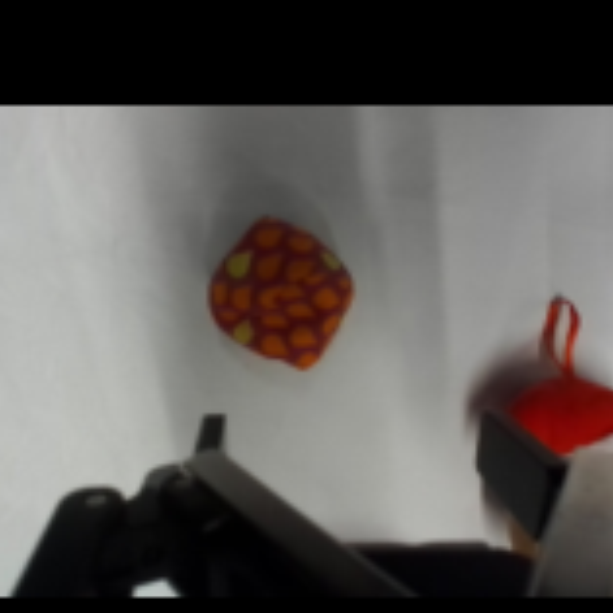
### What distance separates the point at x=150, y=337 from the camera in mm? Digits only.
255

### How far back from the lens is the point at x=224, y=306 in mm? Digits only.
216

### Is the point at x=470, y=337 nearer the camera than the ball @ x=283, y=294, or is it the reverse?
ball @ x=283, y=294

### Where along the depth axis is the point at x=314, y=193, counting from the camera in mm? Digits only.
251

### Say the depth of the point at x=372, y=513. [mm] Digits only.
287

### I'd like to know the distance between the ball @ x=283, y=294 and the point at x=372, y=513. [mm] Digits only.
165

